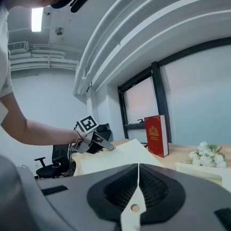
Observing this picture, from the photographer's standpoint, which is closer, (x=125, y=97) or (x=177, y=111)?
(x=177, y=111)

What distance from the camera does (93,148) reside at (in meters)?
0.35

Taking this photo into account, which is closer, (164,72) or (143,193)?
(143,193)

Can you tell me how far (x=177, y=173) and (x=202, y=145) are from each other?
367 millimetres

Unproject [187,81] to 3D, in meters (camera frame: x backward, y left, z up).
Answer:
(-0.658, -0.809, 0.433)

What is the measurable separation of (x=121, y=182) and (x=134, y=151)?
32.3 cm

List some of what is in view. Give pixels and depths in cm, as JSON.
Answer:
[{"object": "folder", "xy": [121, 150], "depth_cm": 35.7}]

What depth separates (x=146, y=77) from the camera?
3.707ft

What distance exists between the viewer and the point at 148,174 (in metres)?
0.07

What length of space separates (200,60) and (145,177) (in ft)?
3.97

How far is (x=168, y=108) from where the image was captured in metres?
0.90

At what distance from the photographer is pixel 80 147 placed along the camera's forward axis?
31.1 cm

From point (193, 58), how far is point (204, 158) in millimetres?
1092

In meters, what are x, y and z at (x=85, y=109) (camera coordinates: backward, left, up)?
(-2.366, 0.874, 0.188)

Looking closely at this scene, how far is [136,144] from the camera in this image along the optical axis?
0.41m

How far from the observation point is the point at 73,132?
1.102ft

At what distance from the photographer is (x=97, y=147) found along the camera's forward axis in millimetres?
360

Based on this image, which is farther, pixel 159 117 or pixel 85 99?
pixel 85 99
